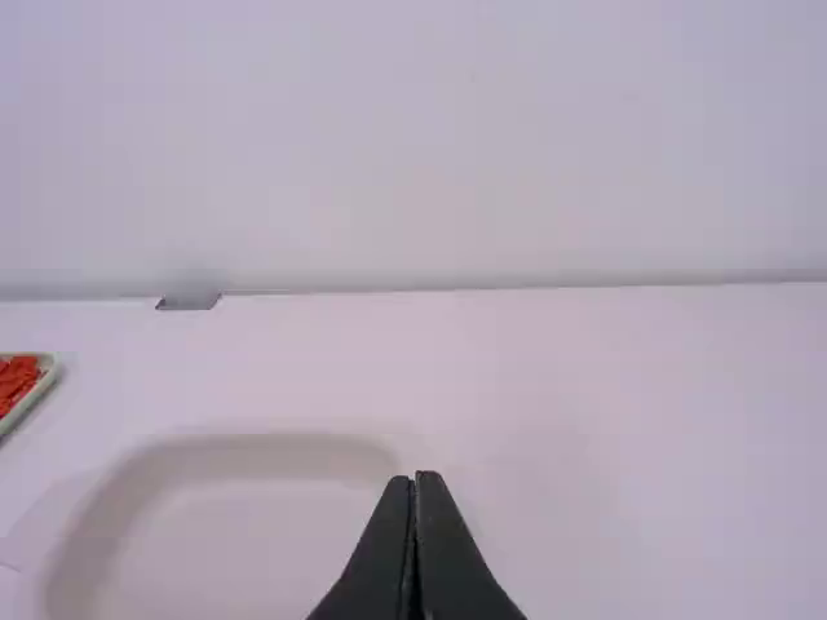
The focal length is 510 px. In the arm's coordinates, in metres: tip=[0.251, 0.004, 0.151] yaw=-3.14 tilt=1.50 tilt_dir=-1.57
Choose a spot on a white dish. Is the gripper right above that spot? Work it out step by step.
White dish: pixel (233, 518)
Going straight down, the gripper lands: below the image
Offset right in the image ≈ -0.118 m
Offset up in the image ≈ 0.143 m
Image right, in the arm's axes = (cos(yaw), sin(yaw)) = (cos(-3.14), sin(-3.14)) = (-1.000, -0.002)
Image up, in the arm's axes = (-sin(yaw), cos(yaw)) = (0.002, -1.000)
Move = offset right × image right + offset up × image up = -0.118 × (-1.000, -0.002) + 0.143 × (0.002, -1.000) = (0.118, -0.143) m
Goal = tip + move = (0.251, 0.004) + (0.118, -0.143) = (0.369, -0.139) m
Distance to move = √(0.118² + (-0.143)²) = 0.185 m
Lined up (within 0.02 m)? 0.185 ≥ 0.02, so no
